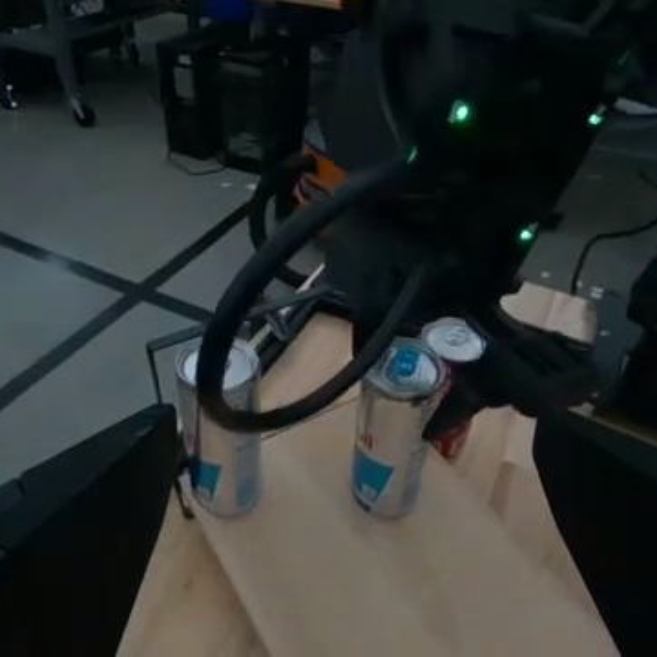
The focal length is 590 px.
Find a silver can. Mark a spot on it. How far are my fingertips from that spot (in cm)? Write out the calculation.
Where the fingertips would meet: at (363, 437), depth ≈ 11.0 cm
Silver can: at (404, 380), depth ≈ 36.4 cm
Ahead = object depth - fingertip depth = 36.4 - 11.0 = 25.4 cm
Right of the fingertips ≈ 4.9 cm
Down from the fingertips ≈ 0.9 cm
Distance = √(ahead² + right² + down²) = √(25.4² + 4.9² + 0.9²) = 25.9 cm
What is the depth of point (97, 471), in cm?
7.6
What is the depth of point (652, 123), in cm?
253.2
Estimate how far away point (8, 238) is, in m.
2.345
